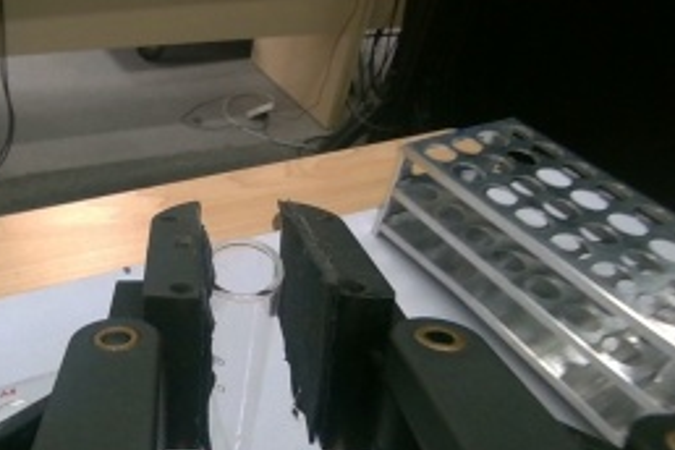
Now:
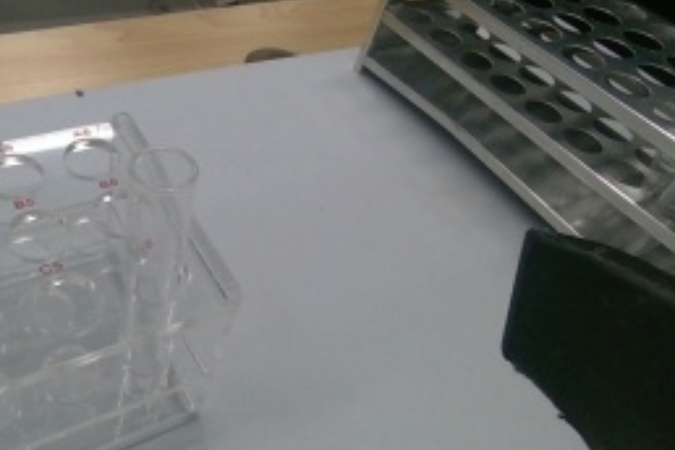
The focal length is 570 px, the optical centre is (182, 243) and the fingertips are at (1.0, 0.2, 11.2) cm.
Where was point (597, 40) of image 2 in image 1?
[584, 227]
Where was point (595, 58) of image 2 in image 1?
[581, 243]
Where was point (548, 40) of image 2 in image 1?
[538, 227]
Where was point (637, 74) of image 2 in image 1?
[620, 261]
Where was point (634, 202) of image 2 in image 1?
[630, 381]
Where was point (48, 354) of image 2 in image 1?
out of view
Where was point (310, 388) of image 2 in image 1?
out of view
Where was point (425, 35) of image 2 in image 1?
[432, 212]
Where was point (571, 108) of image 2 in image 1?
[564, 286]
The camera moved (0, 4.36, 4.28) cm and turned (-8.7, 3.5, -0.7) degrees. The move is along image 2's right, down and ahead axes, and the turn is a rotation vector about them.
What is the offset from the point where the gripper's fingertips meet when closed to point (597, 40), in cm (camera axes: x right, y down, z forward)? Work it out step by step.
Same point in image 1: (584, 227)
Lens distortion: small
Without the rotation = (584, 227) rotated by (8.7, -3.5, 0.7) degrees = (540, 146)
Disparity in y = 146 − 40 = 106 px
Pixels from centre = 146 − 243 = -97 px
Depth = (focal length × move down − pixels from centre × move ahead) ÷ disparity = (570 × 4.36 − (-97) × 4.28) ÷ 106 = (2485.2 − (-415.16)) ÷ 106 = 2900.36 ÷ 106 = 27.4 cm
Right of the camera ≈ 20.2 cm
Down from the camera ≈ -9.9 cm
From the fingertips = (right, down, depth) − fingertips = (20.2, -9.9, 27.4) − (1.0, 0.2, 11.2) = (19.2, -10.1, 16.2) cm
Between the fingers? no
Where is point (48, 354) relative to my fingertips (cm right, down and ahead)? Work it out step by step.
Same point in image 1: out of view, so can't triangulate
Depth ≈ 13.1 cm
Right of the camera = (x − centre x) × depth ÷ focal length = (48 − 182) × 13.1 ÷ 570 = -3.1 cm
Down from the camera = (y − centre y) × depth ÷ focal length = (354 − 243) × 13.1 ÷ 570 = 2.6 cm
From the fingertips = (right, down, depth) − fingertips = (-3.1, 2.6, 13.1) − (1.0, 0.2, 11.2) = (-4.1, 2.4, 1.9) cm
Between the fingers? no
